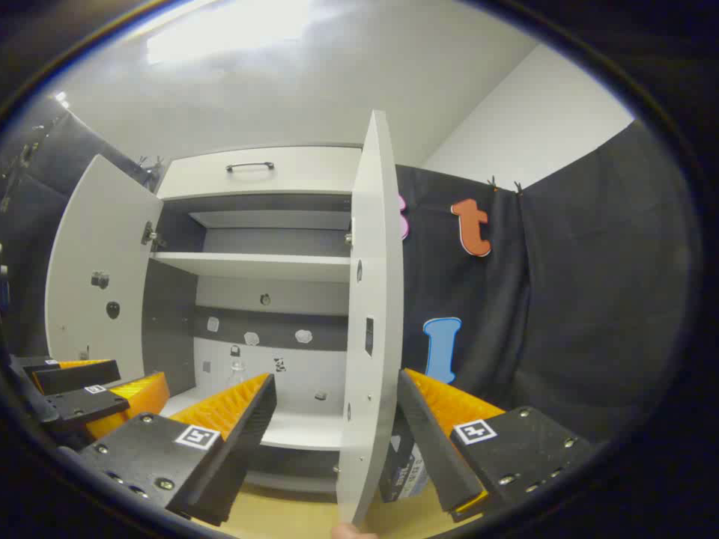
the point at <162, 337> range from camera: 16.9 in.
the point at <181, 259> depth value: 16.5 in.
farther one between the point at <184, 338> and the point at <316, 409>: The point at <316, 409>.
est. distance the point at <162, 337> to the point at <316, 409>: 20.4 in.
